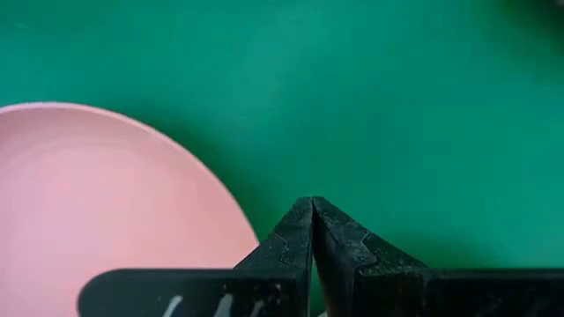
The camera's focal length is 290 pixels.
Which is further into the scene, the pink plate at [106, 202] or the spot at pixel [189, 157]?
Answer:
the pink plate at [106, 202]
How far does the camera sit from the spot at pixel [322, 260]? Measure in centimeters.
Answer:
~8.5 cm
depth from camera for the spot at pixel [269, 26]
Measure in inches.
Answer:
~5.8 in
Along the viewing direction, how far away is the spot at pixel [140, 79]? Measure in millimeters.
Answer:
~153 mm
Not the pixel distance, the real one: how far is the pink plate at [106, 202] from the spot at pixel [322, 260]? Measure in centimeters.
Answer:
~13.3 cm
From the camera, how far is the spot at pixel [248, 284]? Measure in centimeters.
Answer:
~3.5 cm
